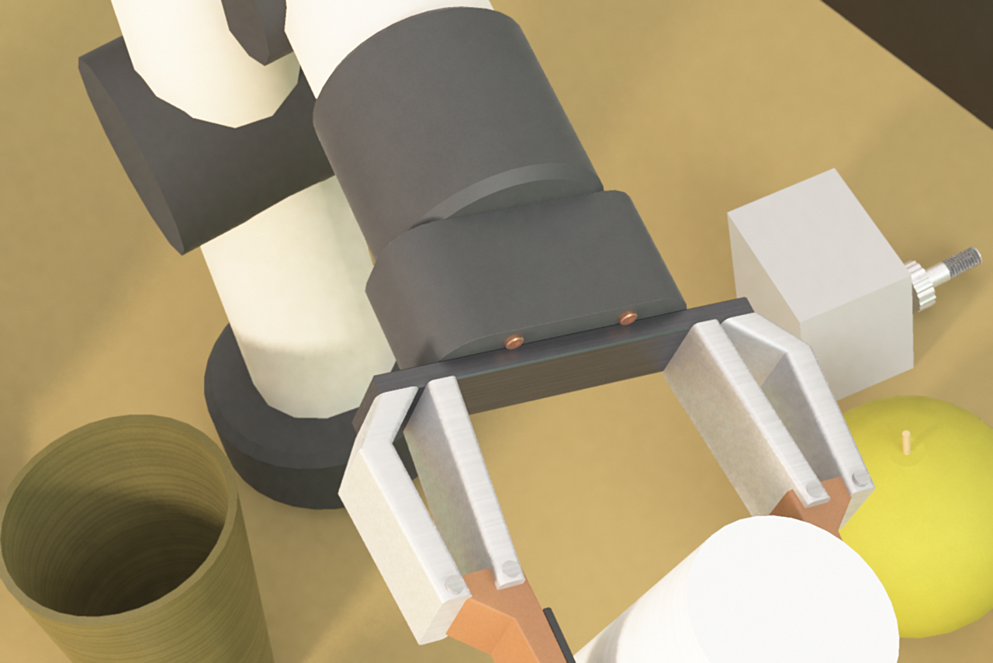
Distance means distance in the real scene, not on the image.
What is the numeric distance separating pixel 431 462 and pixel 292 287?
0.239 m

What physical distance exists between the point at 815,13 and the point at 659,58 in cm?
7.1

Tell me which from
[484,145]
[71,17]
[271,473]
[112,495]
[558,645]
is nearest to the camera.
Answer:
[558,645]

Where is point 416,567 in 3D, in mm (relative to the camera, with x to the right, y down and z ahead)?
(-19, 56, 544)

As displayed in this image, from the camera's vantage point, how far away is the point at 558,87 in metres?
0.996

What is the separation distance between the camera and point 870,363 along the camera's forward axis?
33.92 inches

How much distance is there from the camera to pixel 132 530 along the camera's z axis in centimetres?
81.3

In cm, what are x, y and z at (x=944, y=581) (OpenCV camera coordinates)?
(14.6, 8.1, 75.1)

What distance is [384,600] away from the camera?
2.775 feet

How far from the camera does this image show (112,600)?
0.824 m

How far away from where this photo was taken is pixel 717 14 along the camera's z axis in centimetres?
100.9

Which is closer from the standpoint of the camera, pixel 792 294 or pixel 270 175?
pixel 270 175

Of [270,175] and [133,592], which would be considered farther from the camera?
[133,592]

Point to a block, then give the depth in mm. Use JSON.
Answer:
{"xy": [826, 279], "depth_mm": 837}

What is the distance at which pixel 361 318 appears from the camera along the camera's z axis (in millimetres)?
832

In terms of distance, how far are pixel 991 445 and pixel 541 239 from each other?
237 millimetres

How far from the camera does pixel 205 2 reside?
0.680 metres

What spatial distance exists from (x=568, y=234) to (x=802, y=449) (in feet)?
0.277
